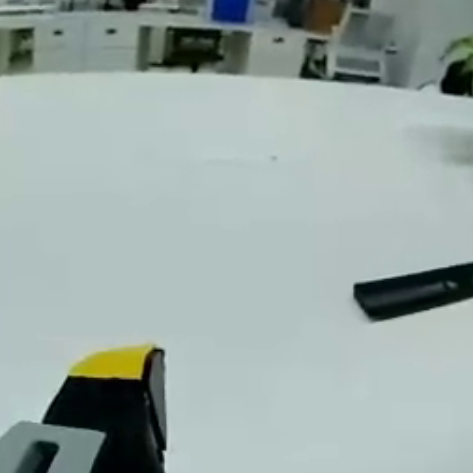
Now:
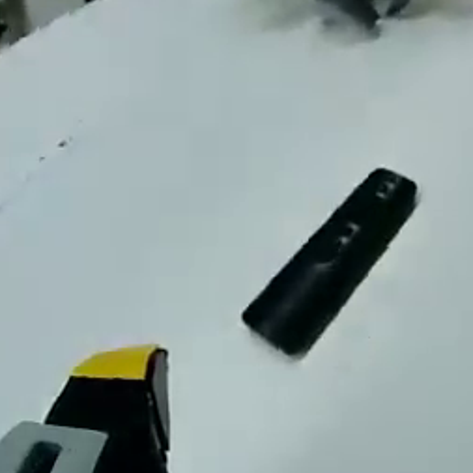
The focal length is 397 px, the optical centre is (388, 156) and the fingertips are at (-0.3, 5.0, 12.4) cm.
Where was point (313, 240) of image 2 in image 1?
[418, 274]
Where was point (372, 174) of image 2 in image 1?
out of view
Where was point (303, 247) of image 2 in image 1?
[411, 274]
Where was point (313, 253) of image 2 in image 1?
[415, 280]
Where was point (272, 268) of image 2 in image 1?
[384, 279]
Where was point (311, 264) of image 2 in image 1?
[413, 286]
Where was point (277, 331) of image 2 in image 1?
[372, 301]
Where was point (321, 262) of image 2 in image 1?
[418, 287]
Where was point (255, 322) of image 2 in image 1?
[359, 291]
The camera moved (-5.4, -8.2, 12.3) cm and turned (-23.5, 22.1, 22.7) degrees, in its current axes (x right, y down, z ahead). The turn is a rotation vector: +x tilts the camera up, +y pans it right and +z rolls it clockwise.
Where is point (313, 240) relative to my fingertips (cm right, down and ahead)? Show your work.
Match in image 1: (418, 274)
Lens distortion: small
Corrected for the turn = (418, 274) rotated by (23.5, -22.1, -22.7) degrees = (276, 121)
Disparity in y = 121 - 240 = -119 px
Pixels from centre = 121 - 156 = -35 px
Depth = (focal length · move down - pixels from centre · move ahead) / disparity = (397 · (-8.2) - (-35) · 12.3) / (-119) = (-3255.4 - (-430.5)) / (-119) = -2824.9 / (-119) = 23.7 cm
Right of the camera ≈ -4.7 cm
Down from the camera ≈ 5.1 cm
Offset = (right, down, depth) - fingertips = (-4.7, 5.1, 23.7) - (-0.3, 5.0, 12.4) = (-4.4, 0.1, 11.3) cm
Between the fingers? no
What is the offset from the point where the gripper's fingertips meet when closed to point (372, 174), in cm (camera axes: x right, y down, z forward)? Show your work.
Match in image 1: out of view, so can't triangulate
Depth ≈ 29.2 cm
Right of the camera = (x - centre x) · depth / focal length = (372 - 388) · 29.2 / 397 = -1.2 cm
Down from the camera = (y - centre y) · depth / focal length = (174 - 156) · 29.2 / 397 = 1.3 cm
Offset = (right, down, depth) - fingertips = (-1.2, 1.3, 29.2) - (-0.3, 5.0, 12.4) = (-0.9, -3.7, 16.8) cm
Between the fingers? no
